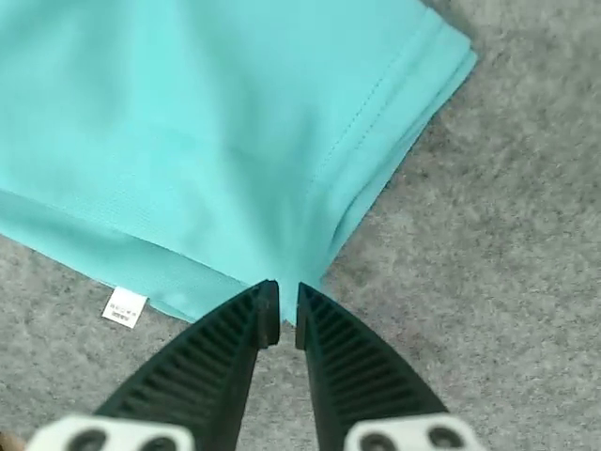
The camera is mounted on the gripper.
When you look at this picture and think about how far things are from the camera, which would you say is nearer, point (403, 241) or point (235, 172)?
The closer one is point (235, 172).
Tell me how far into the scene point (94, 254) sits, measured from the camera.
It's 17.1 cm away.
Depth reading at point (582, 223)?
Point (582, 223) sits about 17.5 cm away.
Quick check: how far is point (235, 172) from point (448, 175)?
Close to 8.3 cm.
How much distance separates the camera from point (121, 160)?
It's about 15.6 cm away.
How far off is point (68, 243) from whoever took this picture?
Point (68, 243) sits about 17.1 cm away.
How far is point (448, 175) from me, looking through this camera?
Looks like 16.7 cm.
